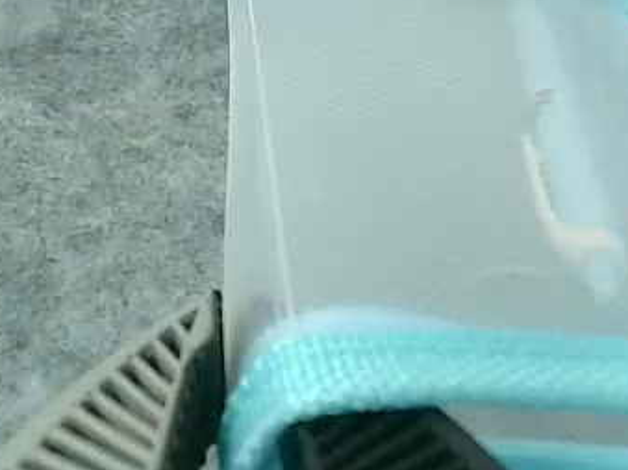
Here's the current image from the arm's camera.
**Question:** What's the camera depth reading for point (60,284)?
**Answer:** Close to 20.5cm.

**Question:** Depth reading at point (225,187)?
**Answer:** About 22.0cm from the camera.

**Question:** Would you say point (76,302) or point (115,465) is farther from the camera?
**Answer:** Point (76,302), I'd say.

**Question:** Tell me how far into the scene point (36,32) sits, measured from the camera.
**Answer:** I'd estimate 23.7cm.

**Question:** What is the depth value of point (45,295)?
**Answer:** Approximately 20.3cm.

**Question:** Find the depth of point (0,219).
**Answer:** Maybe 21.0cm.

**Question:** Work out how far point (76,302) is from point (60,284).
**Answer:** roughly 0.7cm

